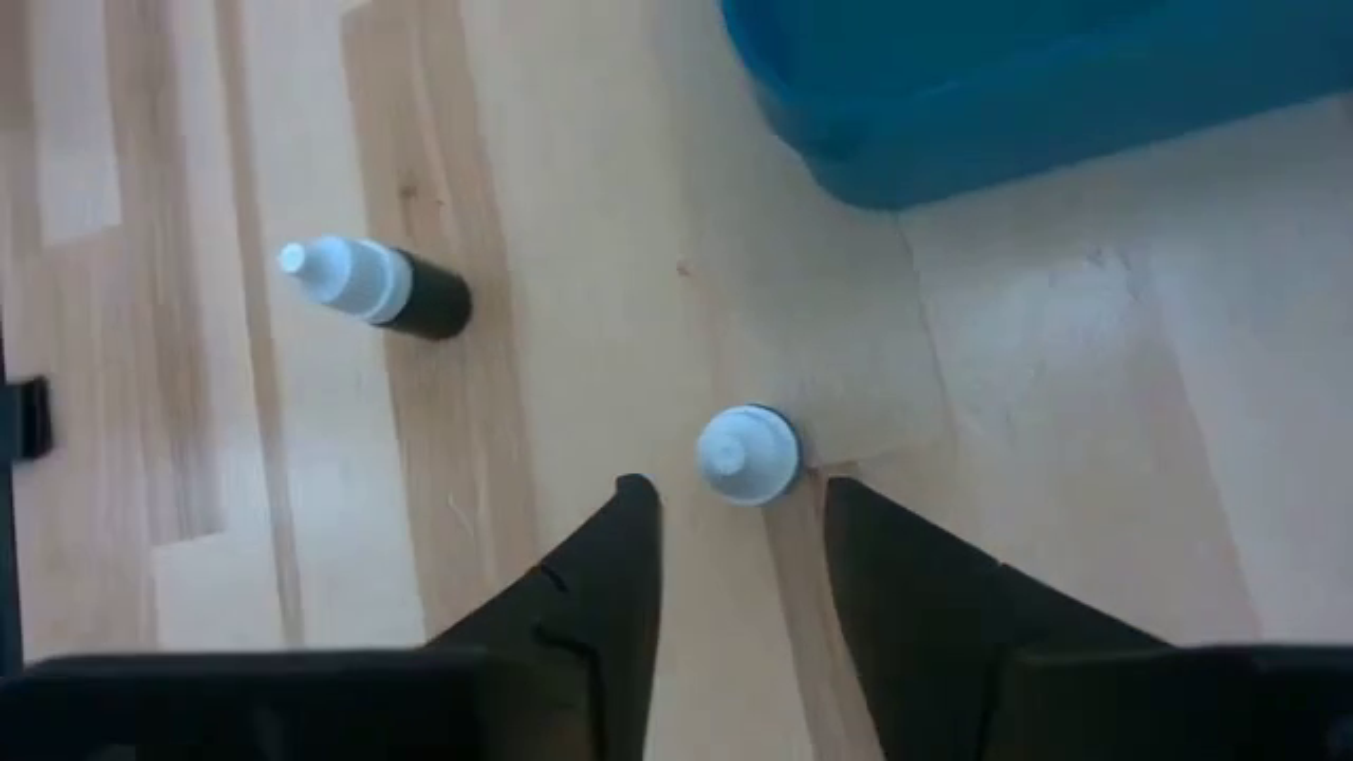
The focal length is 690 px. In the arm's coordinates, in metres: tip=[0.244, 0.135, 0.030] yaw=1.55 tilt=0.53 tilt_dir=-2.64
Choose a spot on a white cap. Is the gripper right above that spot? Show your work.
White cap: at (749, 461)
Spot straight below the gripper: (752, 499)
Error right in the picture ≈ 0.000 m
Error up in the picture ≈ 0.006 m
Picture right, in the arm's axes = (cos(yaw), sin(yaw)) = (cos(1.55), sin(1.55)) = (0.021, 1.000)
Picture up, in the arm's axes = (-sin(yaw), cos(yaw)) = (-1.000, 0.021)
Move = error right * picture right + error up * picture up = 0.000 * (0.021, 1.000) + 0.006 * (-1.000, 0.021) = (-0.006, 0.000) m
Target = tip + move = (0.244, 0.135) + (-0.006, 0.000) = (0.238, 0.135) m
Distance to move = sqrt((-0.006)^2 + 0.000^2) = 0.006 m
Lined up (within 0.02 m)? 0.006 < 0.02, so yes
